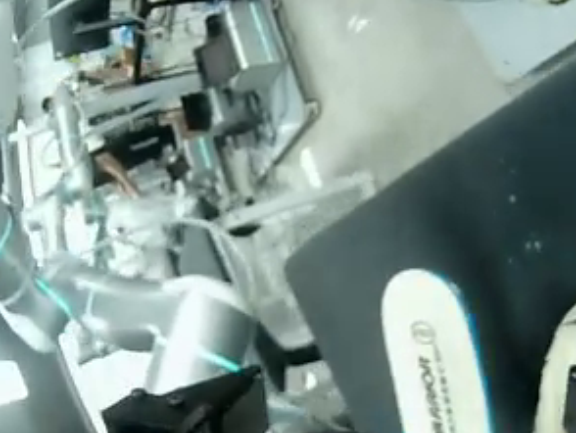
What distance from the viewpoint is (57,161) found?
1.611 metres

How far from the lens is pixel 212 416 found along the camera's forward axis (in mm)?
81

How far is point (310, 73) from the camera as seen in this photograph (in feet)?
6.192

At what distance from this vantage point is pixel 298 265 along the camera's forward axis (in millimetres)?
741

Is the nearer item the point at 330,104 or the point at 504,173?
the point at 504,173

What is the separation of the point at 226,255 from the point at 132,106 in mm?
1153

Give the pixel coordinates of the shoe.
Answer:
(557,412)

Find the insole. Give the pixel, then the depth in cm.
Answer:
(439, 426), 18.4 cm

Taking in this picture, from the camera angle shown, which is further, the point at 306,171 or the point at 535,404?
the point at 306,171

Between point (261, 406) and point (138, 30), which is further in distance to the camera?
point (138, 30)

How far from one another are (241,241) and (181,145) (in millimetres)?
2214

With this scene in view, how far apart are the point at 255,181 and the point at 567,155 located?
258.1 centimetres

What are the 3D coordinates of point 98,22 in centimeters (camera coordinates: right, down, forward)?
(-105.9, -97.5, 184.5)

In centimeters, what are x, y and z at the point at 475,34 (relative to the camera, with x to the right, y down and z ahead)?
(47.3, -50.3, 95.8)

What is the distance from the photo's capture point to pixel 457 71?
112.5 centimetres

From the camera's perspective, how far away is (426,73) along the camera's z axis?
1246 millimetres

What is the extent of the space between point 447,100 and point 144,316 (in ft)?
3.606

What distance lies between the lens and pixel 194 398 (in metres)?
0.085

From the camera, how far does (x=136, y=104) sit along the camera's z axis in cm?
203.7
